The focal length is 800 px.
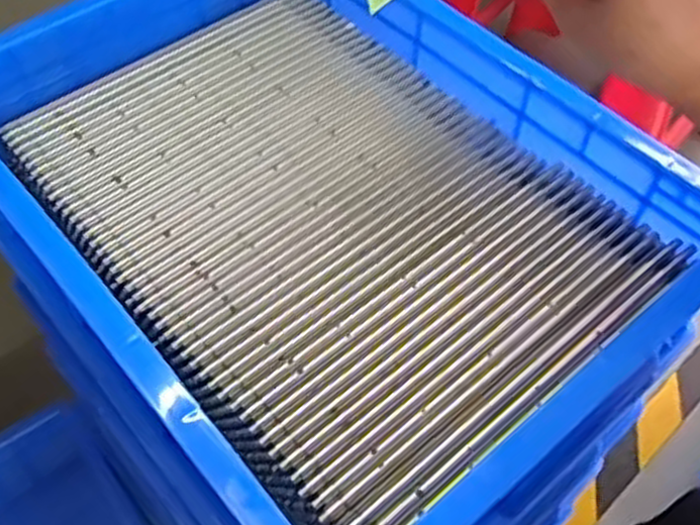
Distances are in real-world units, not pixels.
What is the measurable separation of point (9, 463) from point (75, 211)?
1.648 ft

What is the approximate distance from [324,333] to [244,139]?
160 millimetres

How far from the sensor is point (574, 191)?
0.494 meters

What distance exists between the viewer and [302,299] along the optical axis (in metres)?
0.445

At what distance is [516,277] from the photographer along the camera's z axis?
1.476 feet

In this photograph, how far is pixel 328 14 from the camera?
1.950 feet

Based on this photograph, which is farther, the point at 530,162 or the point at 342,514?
the point at 530,162

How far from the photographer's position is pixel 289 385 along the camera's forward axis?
1.336 ft

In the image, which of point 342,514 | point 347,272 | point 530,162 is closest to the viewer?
point 342,514

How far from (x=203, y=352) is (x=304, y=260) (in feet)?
0.258

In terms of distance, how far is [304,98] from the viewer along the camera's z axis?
0.539 m

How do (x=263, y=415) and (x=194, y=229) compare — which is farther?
(x=194, y=229)

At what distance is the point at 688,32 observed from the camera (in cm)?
35.0

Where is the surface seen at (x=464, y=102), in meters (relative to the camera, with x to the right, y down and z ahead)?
(0.077, -0.110, 0.542)

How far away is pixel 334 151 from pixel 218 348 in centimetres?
15.4

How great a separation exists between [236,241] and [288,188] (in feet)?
0.169

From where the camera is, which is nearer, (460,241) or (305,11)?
(460,241)

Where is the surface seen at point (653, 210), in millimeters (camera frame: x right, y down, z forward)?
(174, -31, 464)

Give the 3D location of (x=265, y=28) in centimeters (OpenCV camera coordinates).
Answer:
(-6.3, -17.3, 58.3)

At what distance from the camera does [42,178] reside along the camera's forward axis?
19.45 inches

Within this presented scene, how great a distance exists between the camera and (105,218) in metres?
0.475

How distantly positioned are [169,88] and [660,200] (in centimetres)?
32.3

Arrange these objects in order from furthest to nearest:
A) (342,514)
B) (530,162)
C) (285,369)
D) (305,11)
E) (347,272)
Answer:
(305,11) > (530,162) > (347,272) > (285,369) > (342,514)
